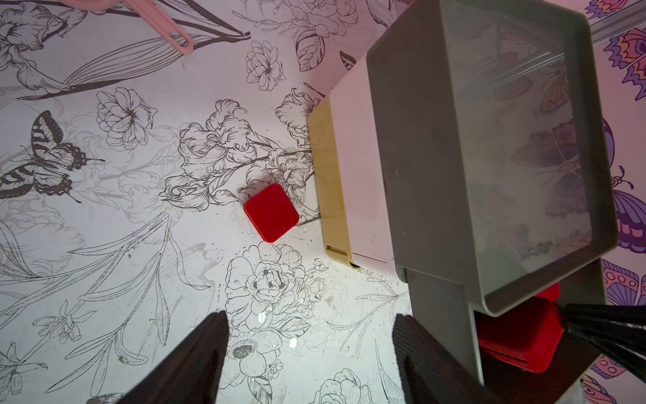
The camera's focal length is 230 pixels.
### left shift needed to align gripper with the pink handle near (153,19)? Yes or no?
yes

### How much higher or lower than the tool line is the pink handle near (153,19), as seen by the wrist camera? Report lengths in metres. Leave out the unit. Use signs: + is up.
+0.143

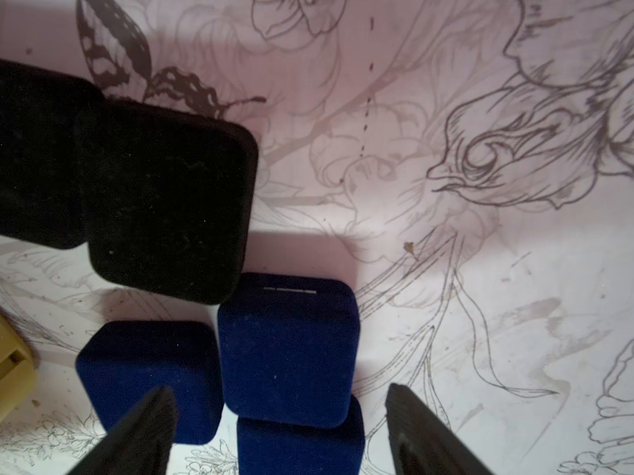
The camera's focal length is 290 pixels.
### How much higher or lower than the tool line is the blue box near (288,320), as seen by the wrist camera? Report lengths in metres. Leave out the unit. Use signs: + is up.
+0.016

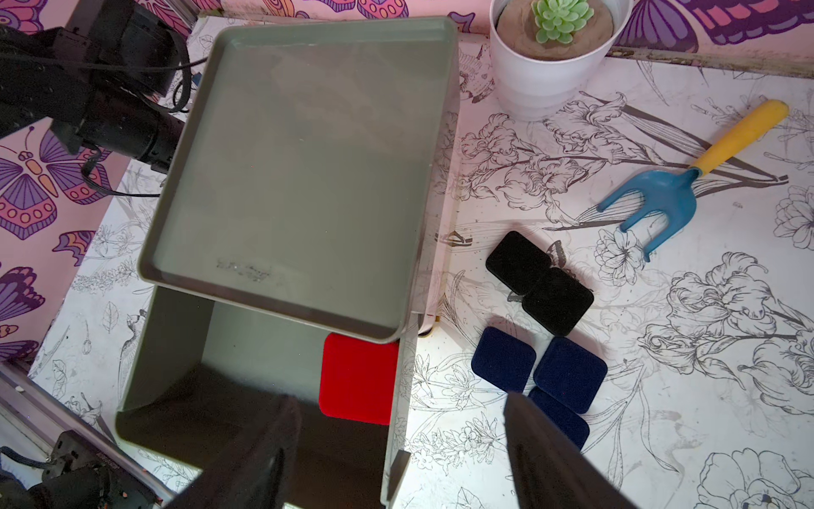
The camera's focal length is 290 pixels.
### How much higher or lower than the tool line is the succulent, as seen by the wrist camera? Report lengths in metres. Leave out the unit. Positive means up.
+0.152

